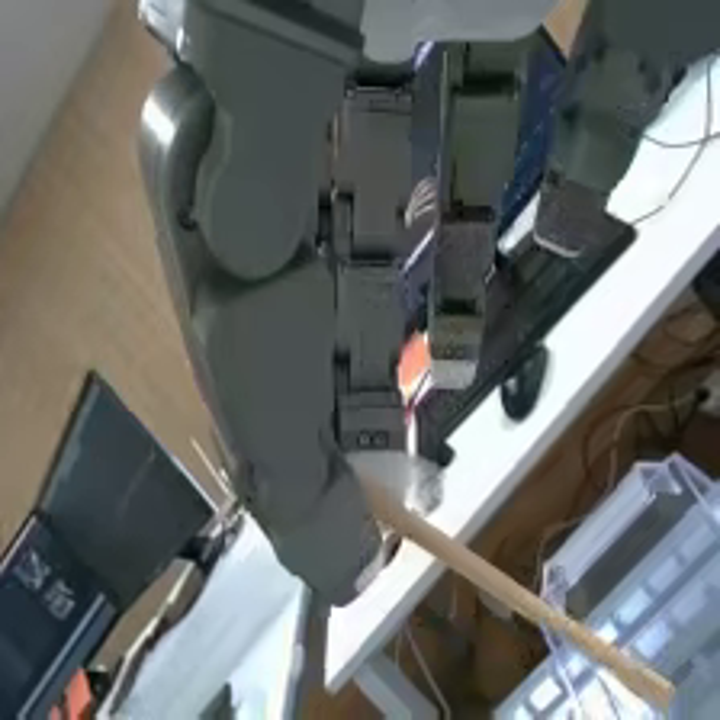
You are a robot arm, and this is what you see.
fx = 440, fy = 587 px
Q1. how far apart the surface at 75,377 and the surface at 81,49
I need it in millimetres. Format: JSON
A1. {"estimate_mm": 1433}

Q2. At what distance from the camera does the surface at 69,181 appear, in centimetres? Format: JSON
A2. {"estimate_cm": 253.8}

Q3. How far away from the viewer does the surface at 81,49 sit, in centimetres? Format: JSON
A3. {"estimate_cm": 236.6}

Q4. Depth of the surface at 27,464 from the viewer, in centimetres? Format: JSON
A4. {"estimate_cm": 285.5}

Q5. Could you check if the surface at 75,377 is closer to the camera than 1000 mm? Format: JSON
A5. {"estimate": false}

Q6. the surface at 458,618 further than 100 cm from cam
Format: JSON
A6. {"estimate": true}

